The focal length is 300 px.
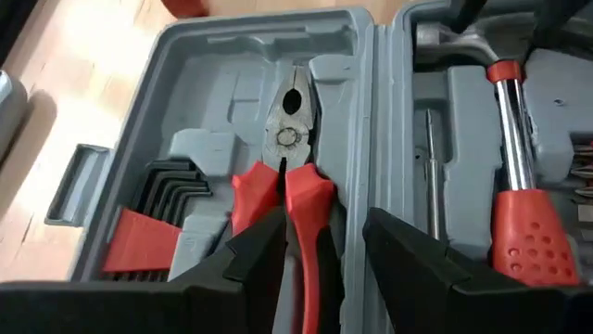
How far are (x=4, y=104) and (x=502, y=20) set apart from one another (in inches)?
10.72

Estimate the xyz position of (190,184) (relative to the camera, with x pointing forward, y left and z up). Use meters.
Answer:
(0.131, 0.048, -0.006)

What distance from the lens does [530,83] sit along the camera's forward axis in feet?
0.37

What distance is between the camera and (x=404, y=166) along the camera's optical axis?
10.3cm

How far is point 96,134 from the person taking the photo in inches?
6.33

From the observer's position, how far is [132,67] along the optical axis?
17.1cm

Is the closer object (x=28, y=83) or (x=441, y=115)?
(x=441, y=115)

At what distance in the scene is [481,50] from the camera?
0.12 metres

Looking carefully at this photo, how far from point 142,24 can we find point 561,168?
21.8cm

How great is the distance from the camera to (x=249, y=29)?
150mm

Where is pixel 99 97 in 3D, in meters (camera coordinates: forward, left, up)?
(0.169, 0.113, 0.041)

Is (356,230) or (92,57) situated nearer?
(356,230)

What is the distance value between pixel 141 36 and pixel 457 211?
19.0cm

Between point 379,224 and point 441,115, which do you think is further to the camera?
point 441,115

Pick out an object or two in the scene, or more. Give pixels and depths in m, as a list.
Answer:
- hammer (510, 139): 0.105 m

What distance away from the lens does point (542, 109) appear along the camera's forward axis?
0.354 feet

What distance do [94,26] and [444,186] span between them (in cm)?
22.3

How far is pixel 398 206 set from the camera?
0.10 metres
